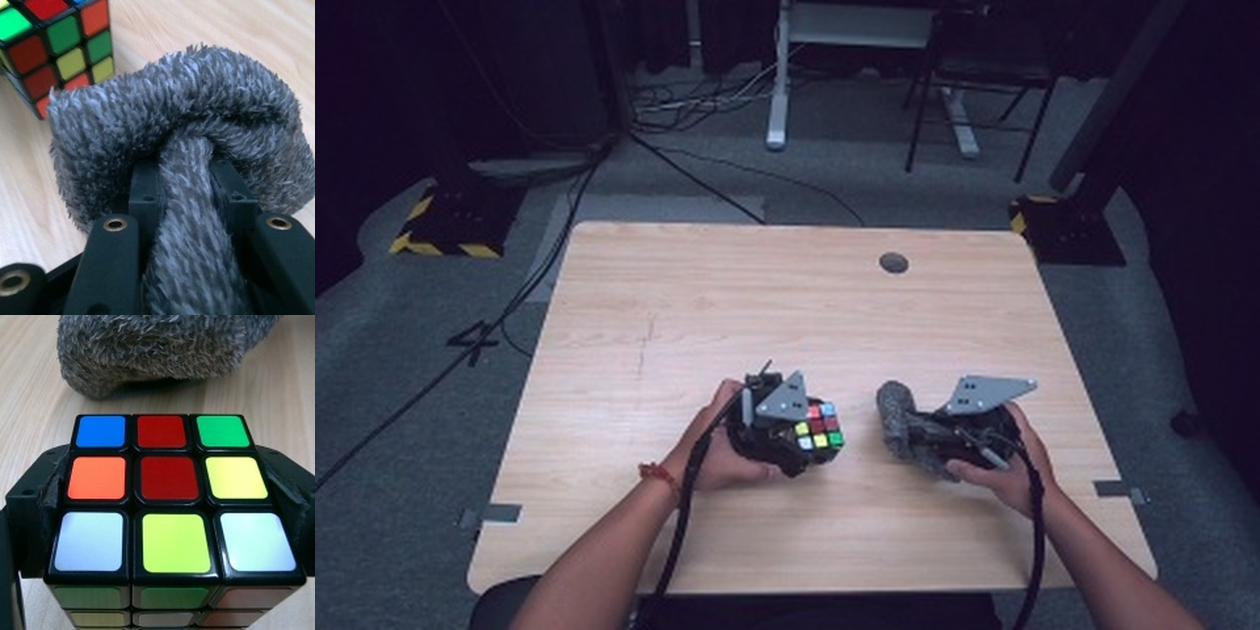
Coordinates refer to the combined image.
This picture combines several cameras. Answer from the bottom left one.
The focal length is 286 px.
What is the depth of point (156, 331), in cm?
15.5
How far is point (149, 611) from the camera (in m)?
0.078
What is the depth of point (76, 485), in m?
0.082
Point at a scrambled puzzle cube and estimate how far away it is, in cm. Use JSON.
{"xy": [165, 492], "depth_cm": 8.0}
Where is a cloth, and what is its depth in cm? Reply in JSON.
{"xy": [156, 348], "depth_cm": 16.4}
